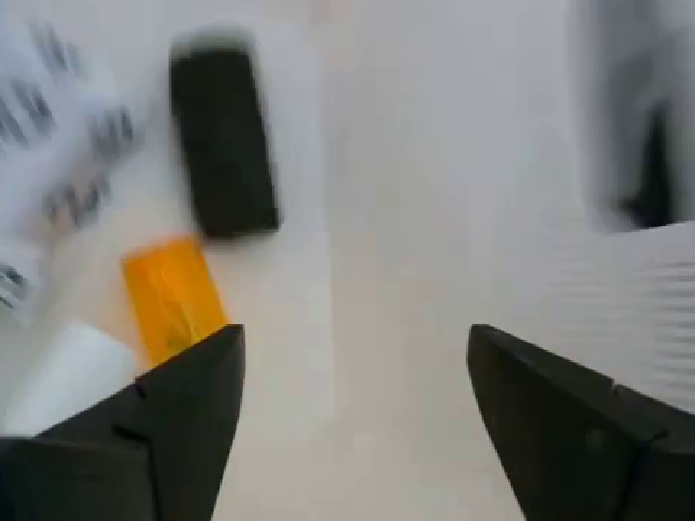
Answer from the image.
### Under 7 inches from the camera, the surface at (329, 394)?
No

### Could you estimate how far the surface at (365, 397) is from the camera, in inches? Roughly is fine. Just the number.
10

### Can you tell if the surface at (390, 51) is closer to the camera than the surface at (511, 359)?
No

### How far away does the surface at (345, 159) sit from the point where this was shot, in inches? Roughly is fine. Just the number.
11

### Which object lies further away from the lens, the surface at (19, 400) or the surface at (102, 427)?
surface at (19, 400)

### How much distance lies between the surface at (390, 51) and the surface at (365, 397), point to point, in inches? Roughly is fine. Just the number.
8

